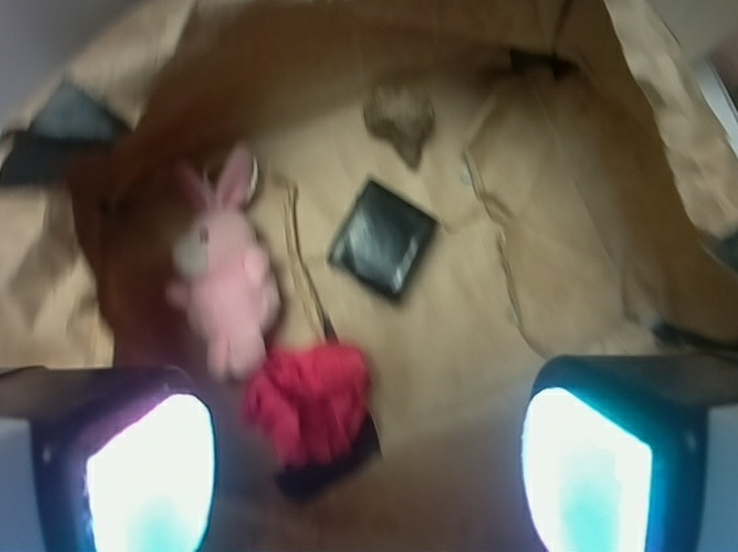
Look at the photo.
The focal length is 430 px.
<question>Does the black box have a width larger than 3cm? Format: JSON</question>
<answer>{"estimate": true}</answer>
<question>Does the red paper ball fit in 4cm of space side to side? Format: JSON</question>
<answer>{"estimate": false}</answer>
<question>The black box is how far from the camera? Report lengths in centimetres. Format: JSON</question>
<answer>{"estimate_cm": 21.0}</answer>
<question>How far is the red paper ball at [312, 398] to the pink plush bunny at [225, 279]? Report lengths in centimetres. Format: JSON</question>
<answer>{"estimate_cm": 6.6}</answer>
<question>What distance separates the brown paper bag from the camera? Report lengths in centimetres. Format: JSON</question>
<answer>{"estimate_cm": 22.2}</answer>
